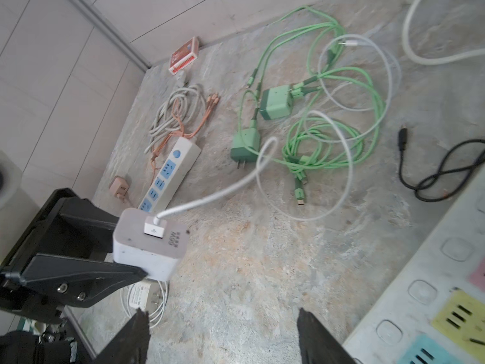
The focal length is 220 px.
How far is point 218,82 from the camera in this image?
0.500m

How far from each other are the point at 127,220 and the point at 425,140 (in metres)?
0.309

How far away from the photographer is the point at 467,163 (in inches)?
9.28

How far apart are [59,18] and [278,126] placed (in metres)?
0.700

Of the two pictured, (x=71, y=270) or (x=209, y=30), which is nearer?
(x=71, y=270)

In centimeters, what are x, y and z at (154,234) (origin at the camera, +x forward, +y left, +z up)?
(14.3, 6.2, -3.5)

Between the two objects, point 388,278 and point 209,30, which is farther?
point 209,30

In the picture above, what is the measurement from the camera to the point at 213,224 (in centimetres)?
36.2

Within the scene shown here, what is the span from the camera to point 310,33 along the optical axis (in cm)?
40.9

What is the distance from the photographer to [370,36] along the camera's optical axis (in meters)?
0.347

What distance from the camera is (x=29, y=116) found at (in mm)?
554

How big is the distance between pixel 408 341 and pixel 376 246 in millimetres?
84

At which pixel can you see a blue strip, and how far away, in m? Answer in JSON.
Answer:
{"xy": [167, 172], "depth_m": 0.430}

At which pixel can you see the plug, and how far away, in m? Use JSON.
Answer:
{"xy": [141, 250], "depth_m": 0.138}

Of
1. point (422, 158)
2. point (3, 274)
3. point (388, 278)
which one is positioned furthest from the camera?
point (422, 158)

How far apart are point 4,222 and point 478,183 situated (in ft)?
1.245

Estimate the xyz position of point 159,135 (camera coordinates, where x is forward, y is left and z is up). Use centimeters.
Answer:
(54.8, 21.7, 11.0)

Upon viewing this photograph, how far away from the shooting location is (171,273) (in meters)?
0.157

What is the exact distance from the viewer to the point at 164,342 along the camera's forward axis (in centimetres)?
32.2
